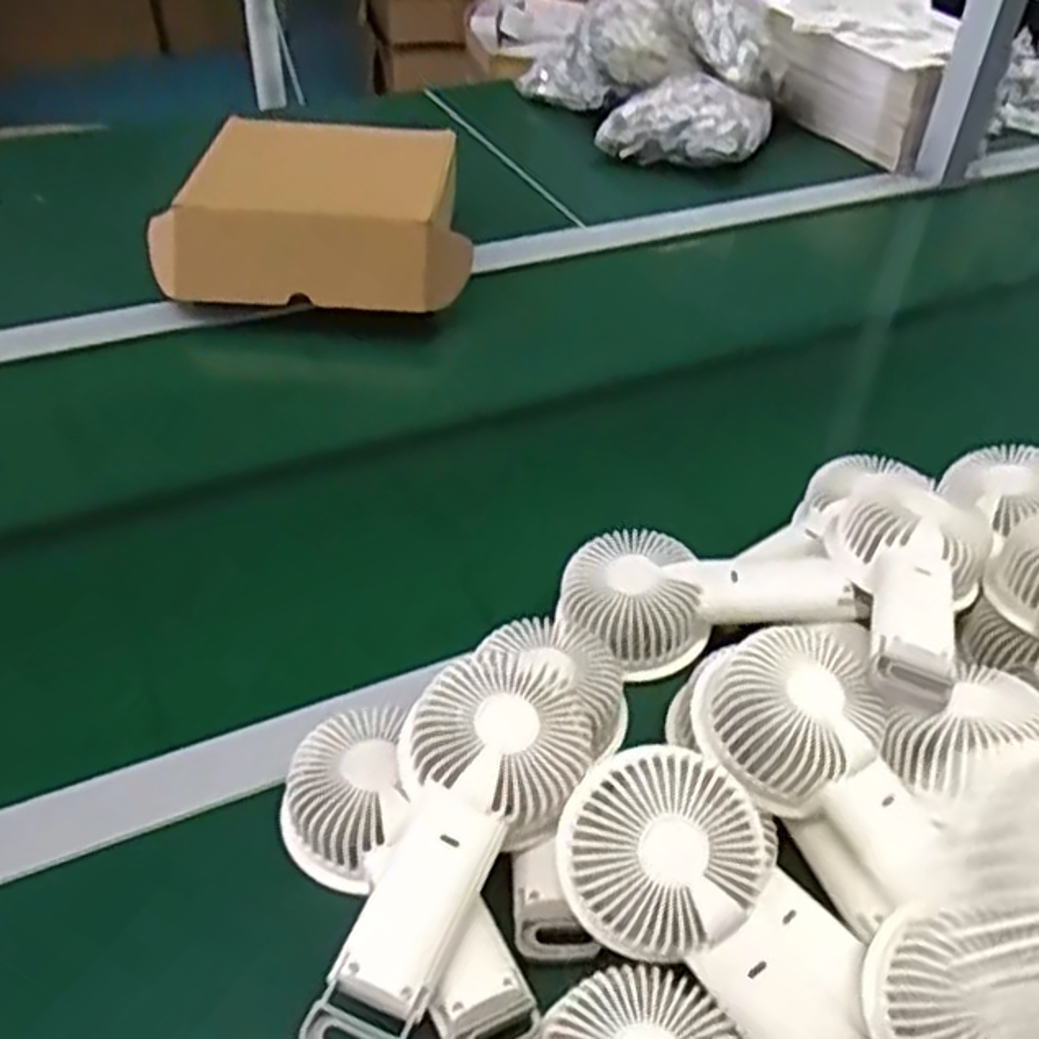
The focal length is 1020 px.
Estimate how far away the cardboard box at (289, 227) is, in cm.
84.4
